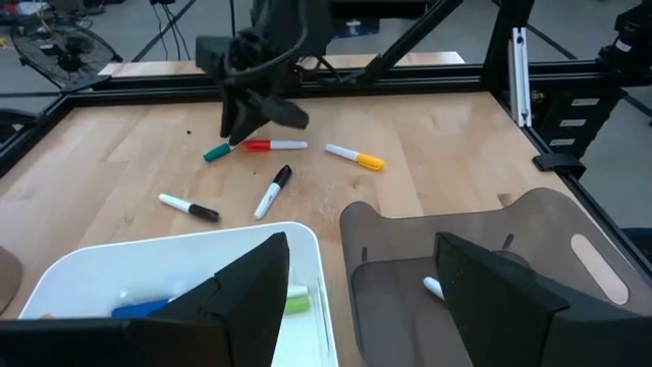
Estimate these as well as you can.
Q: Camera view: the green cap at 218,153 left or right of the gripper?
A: left
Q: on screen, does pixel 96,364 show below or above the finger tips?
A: below
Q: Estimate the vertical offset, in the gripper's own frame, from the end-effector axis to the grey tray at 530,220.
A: down 7.3 centimeters
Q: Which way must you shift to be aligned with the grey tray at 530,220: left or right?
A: right
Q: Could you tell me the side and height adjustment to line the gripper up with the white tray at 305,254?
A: left 3.0 centimeters, then down 8.7 centimeters
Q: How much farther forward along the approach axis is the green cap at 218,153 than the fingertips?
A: 34.0 centimeters
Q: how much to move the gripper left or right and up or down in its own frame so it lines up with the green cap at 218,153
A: left 16.1 centimeters, then down 5.5 centimeters
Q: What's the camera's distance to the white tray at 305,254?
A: 26.7 centimeters
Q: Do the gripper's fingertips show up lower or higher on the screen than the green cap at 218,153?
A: lower
